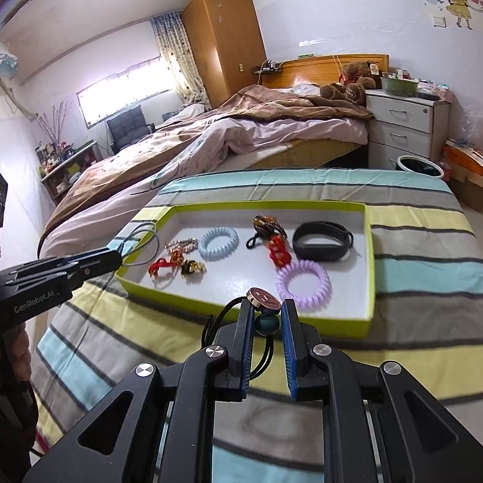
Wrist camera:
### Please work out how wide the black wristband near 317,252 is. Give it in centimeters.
Something like 6.8 centimeters.

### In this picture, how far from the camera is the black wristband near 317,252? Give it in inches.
Around 8.9 inches.

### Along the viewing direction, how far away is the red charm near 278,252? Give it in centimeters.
About 23.9 centimeters.

